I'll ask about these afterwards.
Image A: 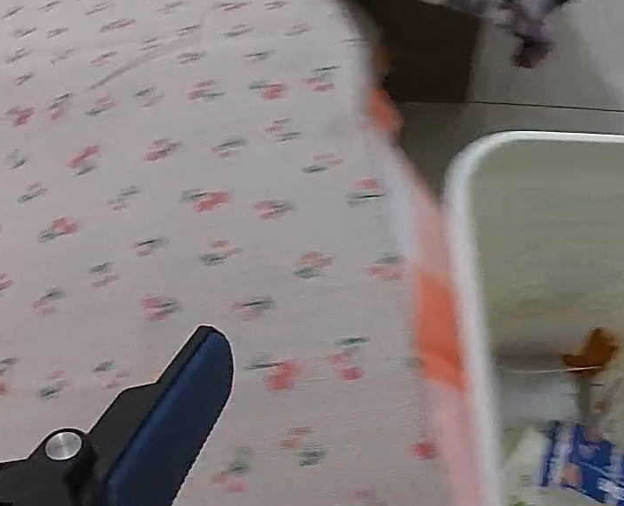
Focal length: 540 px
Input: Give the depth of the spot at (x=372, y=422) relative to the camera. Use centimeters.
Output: 19.0
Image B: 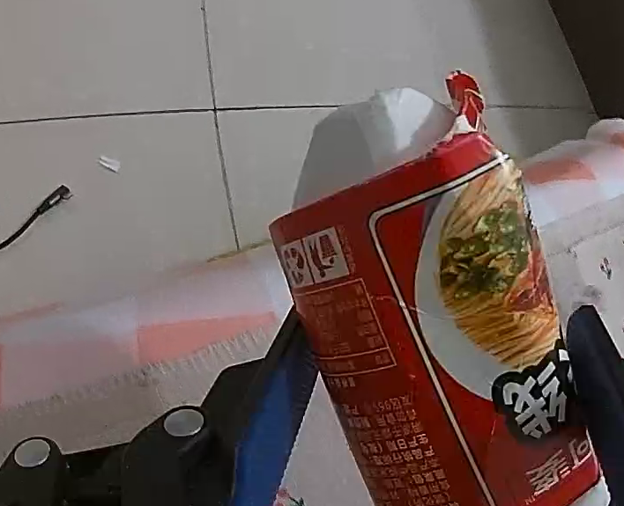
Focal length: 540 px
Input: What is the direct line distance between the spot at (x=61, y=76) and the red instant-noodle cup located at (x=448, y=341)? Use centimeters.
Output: 52.0
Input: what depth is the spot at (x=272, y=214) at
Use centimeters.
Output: 53.5
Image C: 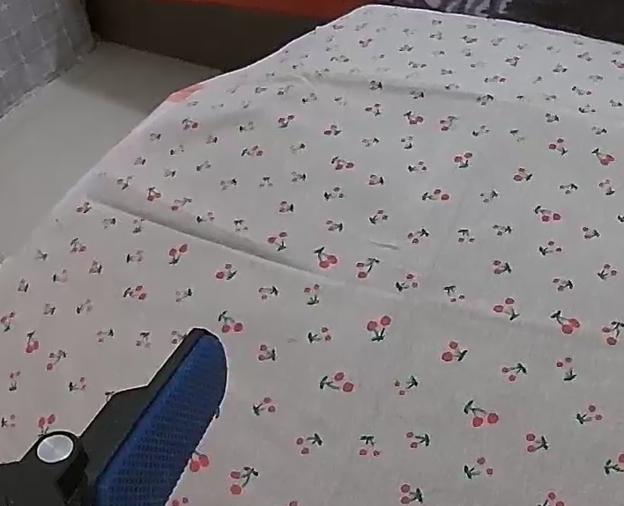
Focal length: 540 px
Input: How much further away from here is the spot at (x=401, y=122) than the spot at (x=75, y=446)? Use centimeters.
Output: 35.6
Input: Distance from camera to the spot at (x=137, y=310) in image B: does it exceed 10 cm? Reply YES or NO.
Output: YES.
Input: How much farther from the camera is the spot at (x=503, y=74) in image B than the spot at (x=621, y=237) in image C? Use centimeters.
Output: 38.9
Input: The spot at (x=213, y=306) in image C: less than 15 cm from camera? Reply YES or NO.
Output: NO.
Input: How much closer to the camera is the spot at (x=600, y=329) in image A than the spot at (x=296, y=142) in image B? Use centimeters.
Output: 14.3
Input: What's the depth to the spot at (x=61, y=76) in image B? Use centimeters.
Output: 48.7
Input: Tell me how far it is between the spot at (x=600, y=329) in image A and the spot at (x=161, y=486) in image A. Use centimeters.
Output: 43.9
